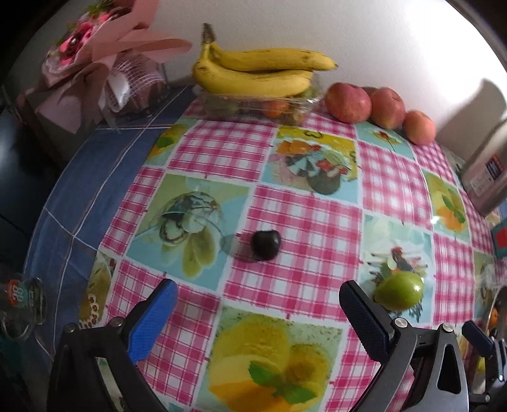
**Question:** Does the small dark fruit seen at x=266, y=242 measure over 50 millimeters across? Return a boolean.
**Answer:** false

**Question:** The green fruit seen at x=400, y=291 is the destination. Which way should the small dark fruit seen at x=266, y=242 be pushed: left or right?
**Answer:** right

